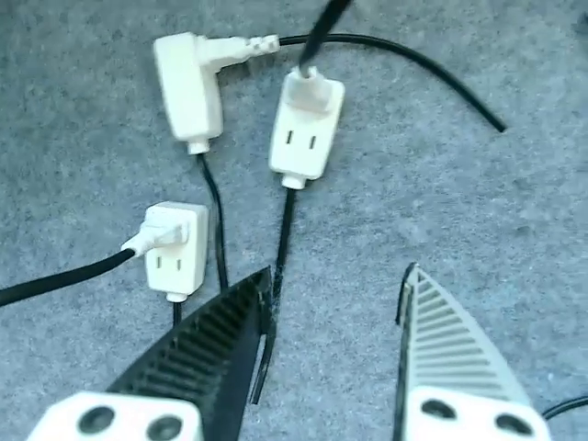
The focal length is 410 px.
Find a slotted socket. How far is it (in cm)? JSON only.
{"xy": [307, 124], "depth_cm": 20.0}
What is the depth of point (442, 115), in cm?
21.0
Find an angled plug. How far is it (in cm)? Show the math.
Location: (187, 87)
Edge pixels: (216, 39), (216, 136)
Size in the image = 136 - 39 = 97 px
Actual size ≈ 4.5 cm
Distance = focal length * actual size / size in the image = 410 * 4.5 / 97 = 19.0 cm
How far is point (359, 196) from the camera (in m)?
0.22
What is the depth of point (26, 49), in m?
0.23
